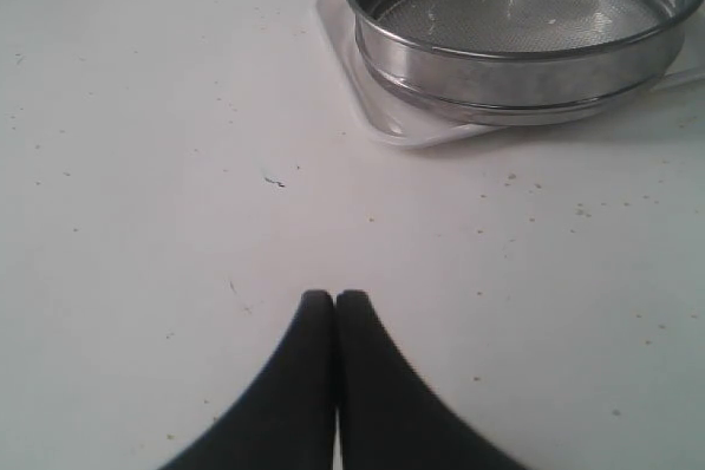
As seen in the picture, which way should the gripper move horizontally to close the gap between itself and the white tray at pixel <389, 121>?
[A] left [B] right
B
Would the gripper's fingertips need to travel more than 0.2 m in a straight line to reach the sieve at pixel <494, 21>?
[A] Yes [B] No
A
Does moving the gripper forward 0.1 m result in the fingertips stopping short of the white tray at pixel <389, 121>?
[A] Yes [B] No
A
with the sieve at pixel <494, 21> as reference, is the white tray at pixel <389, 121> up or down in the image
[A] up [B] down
B
